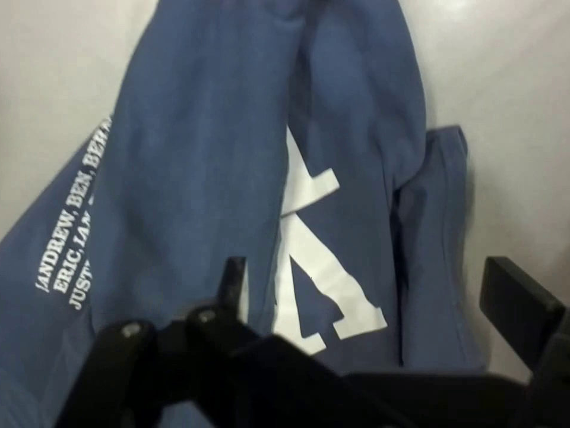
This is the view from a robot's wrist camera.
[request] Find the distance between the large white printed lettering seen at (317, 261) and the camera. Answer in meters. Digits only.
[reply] 0.320
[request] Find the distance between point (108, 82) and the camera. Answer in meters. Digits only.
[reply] 0.324
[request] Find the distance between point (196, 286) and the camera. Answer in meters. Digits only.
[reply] 0.320
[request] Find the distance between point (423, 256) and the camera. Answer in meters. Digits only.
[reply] 0.300
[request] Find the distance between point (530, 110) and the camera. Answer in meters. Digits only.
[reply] 0.295
